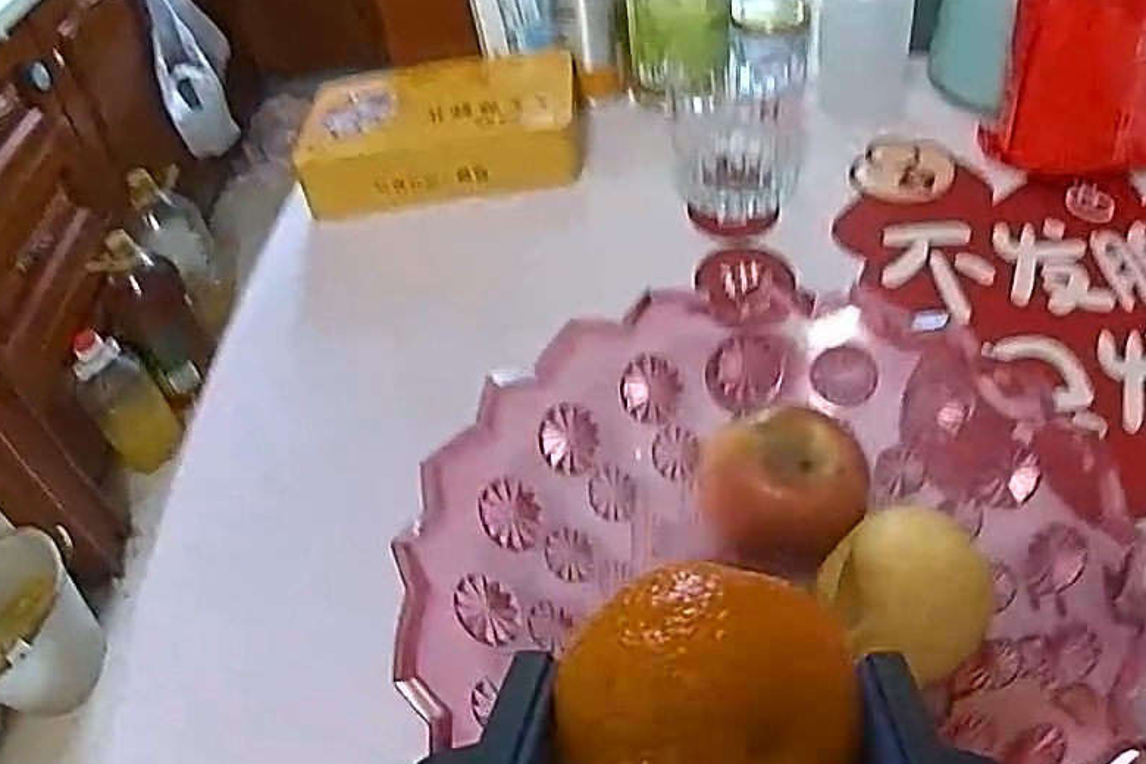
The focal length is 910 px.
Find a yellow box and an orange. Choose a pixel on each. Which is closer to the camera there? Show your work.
Yellow box: at (466, 128), depth: about 52.0 cm
Orange: at (703, 698), depth: about 9.9 cm
Depths: 9.9 < 52.0
Answer: orange
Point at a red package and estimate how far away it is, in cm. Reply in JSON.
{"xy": [1127, 75], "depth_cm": 49.2}
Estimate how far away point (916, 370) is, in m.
0.383
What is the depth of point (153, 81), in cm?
141.3
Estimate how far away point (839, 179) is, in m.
0.555
